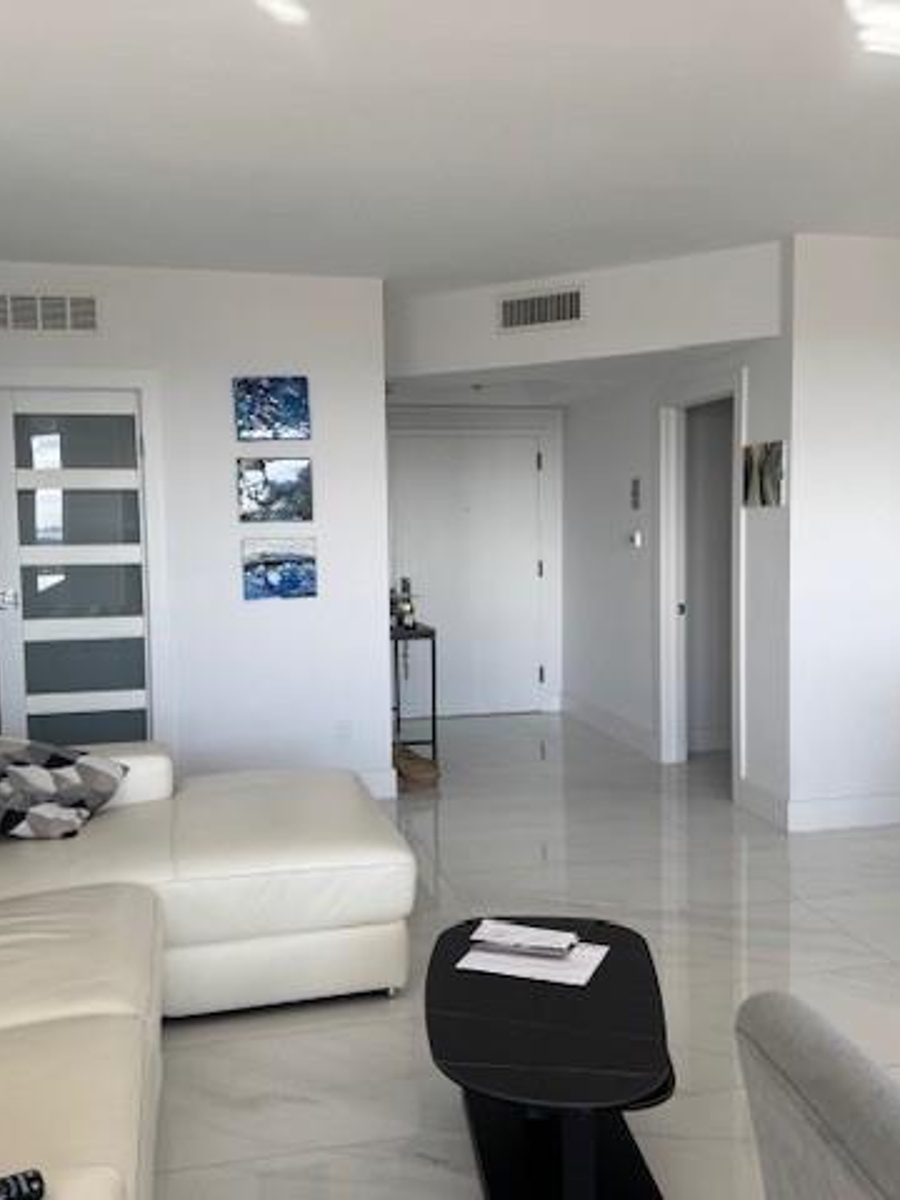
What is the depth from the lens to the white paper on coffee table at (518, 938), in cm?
249.6
